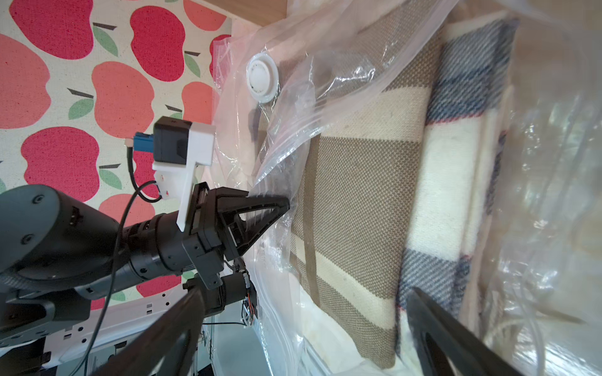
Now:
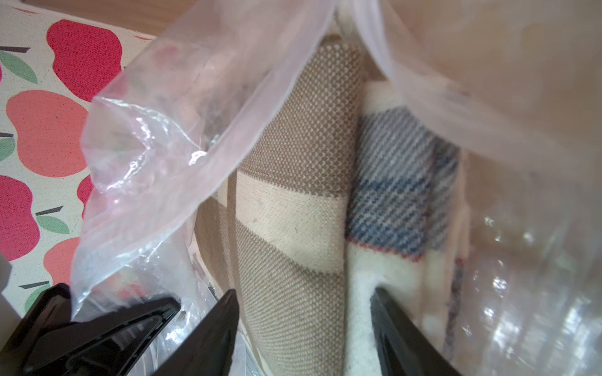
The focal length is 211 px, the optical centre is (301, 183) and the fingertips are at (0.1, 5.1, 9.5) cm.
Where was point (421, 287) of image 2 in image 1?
[480, 133]
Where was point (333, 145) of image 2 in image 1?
[427, 53]
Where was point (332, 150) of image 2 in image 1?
[426, 57]
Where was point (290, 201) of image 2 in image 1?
[387, 98]
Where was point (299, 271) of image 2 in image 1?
[388, 145]
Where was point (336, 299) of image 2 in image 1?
[414, 162]
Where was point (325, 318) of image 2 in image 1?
[404, 176]
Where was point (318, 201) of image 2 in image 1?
[412, 90]
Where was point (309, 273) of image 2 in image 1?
[397, 143]
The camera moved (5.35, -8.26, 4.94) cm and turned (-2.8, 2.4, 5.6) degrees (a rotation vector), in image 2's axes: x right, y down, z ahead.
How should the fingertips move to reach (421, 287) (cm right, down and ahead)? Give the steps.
Same point in image 1: (480, 133)
Lens distortion: small
Without the rotation = (480, 133) rotated by (2.8, -2.4, -5.6) degrees = (462, 107)
Parallax in y = 107 - 287 = -180 px
Pixels from centre = 107 - 183 = -76 px
Depth = (focal length · move down - pixels from centre · move ahead) / parallax = (211 · (-8.26) - (-76) · 4.94) / (-180) = (-1742.86 - (-375.44)) / (-180) = -1367.42 / (-180) = 7.6 cm
Right of the camera ≈ 4.3 cm
Down from the camera ≈ 3.5 cm
From the fingertips = (right, down, depth) - fingertips = (4.3, 3.5, 7.6) - (0.1, 5.1, 9.5) = (4.2, -1.6, -1.9) cm
Between the fingers? no
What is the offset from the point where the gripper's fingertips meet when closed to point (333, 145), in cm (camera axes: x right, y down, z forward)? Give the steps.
Same point in image 1: (427, 53)
Lens distortion: small, but non-square pixels can throw off triangulation
Estimated depth ≈ 8.7 cm
Right of the camera = (x - centre x) · depth / focal length = (333 - 301) · 8.7 / 211 = 1.3 cm
Down from the camera = (y - centre y) · depth / focal length = (145 - 183) · 8.7 / 211 = -1.6 cm
From the fingertips = (right, down, depth) - fingertips = (1.3, -1.6, 8.7) - (0.1, 5.1, 9.5) = (1.2, -6.7, -0.8) cm
Between the fingers? no
